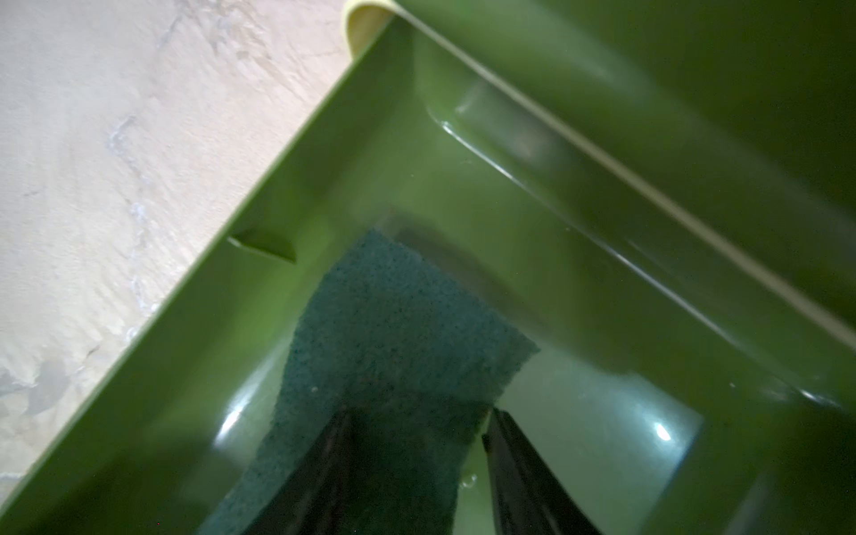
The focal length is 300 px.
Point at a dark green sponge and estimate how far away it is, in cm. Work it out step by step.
Pixel: (405, 351)
Edge pixels: (282, 380), (460, 466)
Size in pixels = sqrt((460 - 282)^2 + (466 - 380)^2) = 198 px
Real size ≈ 6.5 cm
Depth = focal length * real size / size in pixels = 300 * 6.5 / 198 = 9.8 cm
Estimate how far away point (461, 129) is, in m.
0.12
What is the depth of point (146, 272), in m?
0.12
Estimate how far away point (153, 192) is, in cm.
12.9
